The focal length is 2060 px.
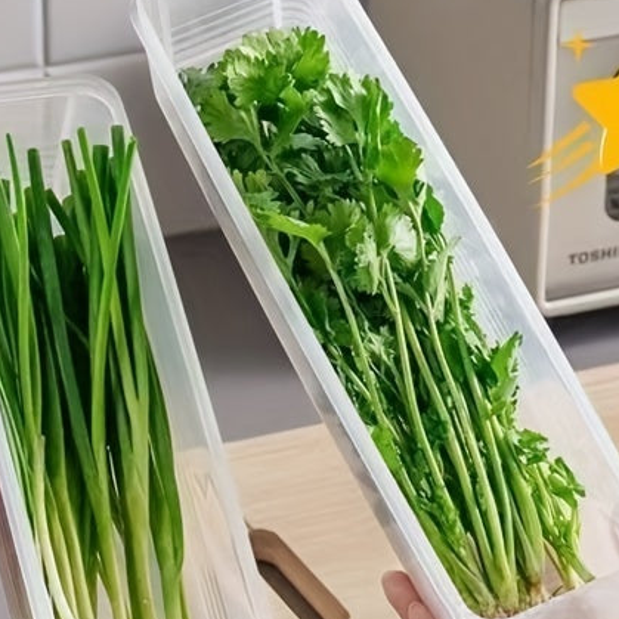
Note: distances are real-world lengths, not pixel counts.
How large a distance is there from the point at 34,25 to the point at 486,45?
343mm

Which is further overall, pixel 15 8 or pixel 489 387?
pixel 15 8

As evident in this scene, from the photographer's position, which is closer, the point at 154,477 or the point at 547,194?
the point at 154,477

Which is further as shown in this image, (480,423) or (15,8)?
(15,8)

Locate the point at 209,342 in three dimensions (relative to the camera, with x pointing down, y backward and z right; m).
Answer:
(0.02, -1.56, -0.08)

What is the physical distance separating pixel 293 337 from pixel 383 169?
4.0 inches

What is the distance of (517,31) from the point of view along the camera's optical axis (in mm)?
1443

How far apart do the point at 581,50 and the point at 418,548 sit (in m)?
0.56

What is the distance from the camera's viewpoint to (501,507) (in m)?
1.02

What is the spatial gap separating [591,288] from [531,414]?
1.46 feet

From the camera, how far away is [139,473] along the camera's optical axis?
1047 millimetres

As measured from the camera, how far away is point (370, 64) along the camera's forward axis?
117 centimetres

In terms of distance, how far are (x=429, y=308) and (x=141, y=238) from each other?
160 millimetres

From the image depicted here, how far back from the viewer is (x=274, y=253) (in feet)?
3.44

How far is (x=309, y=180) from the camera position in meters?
1.07

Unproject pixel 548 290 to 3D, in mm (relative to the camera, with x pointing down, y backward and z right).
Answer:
(-14, -1508, 175)

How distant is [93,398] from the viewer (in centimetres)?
105

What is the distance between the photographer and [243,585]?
1.03m

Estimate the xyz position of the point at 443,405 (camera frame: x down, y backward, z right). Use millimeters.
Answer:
(48, -1037, 68)

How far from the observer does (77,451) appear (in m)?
1.05

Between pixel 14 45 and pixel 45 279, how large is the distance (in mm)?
516
